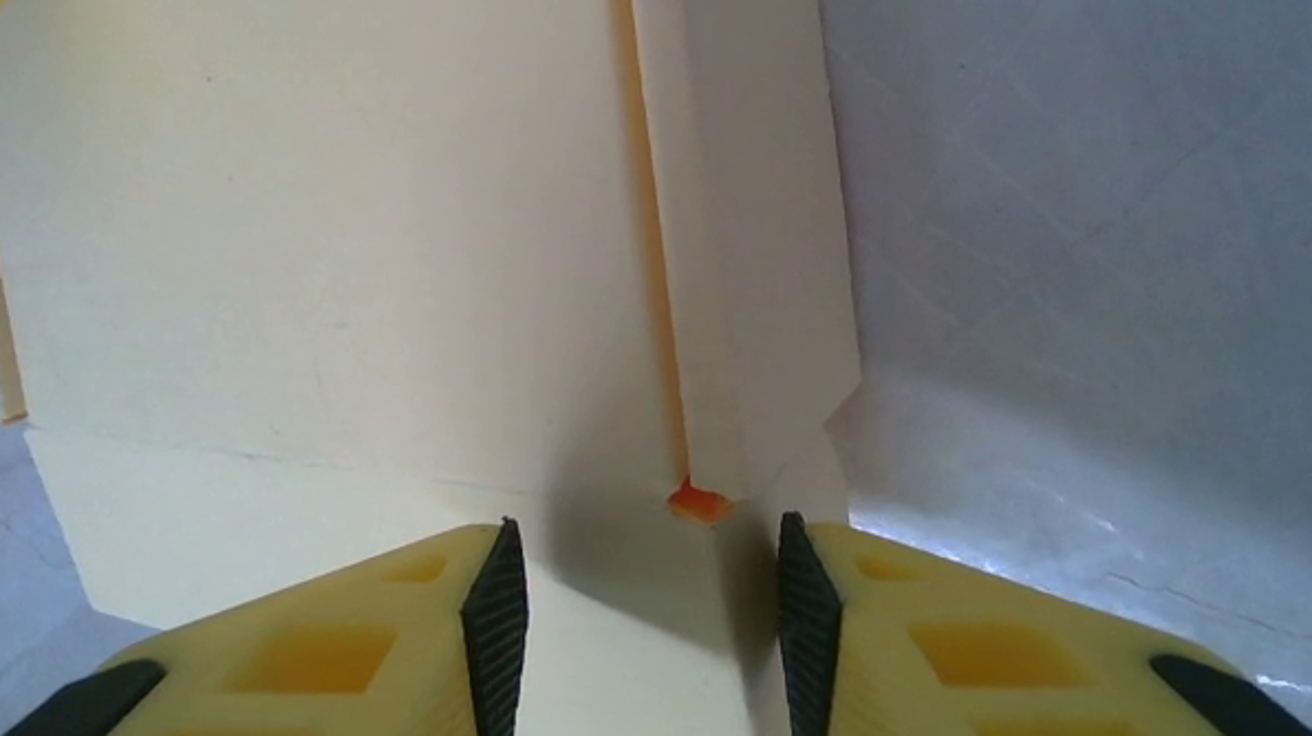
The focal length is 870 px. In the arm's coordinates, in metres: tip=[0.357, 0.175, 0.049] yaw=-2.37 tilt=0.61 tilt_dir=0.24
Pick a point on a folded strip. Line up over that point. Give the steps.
Folded strip: pixel (713, 153)
Spot straight below the gripper: (655, 564)
Gap right in the image ≈ 0.005 m
Gap up in the image ≈ 0.045 m
Image right, in the arm's axes = (cos(yaw), sin(yaw)) = (cos(-2.37), sin(-2.37)) = (-0.717, -0.697)
Image up, in the arm's axes = (-sin(yaw), cos(yaw)) = (0.697, -0.717)
Move = gap right × image right + gap up × image up = 0.005 × (-0.717, -0.697) + 0.045 × (0.697, -0.717) = (0.028, -0.036) m
New position = tip + move = (0.357, 0.175) + (0.028, -0.036) = (0.385, 0.139) m
Distance to move = √(0.028² + (-0.036)²) = 0.046 m
Lined up already (within 0.02 m)? 0.046 ≥ 0.02, so no
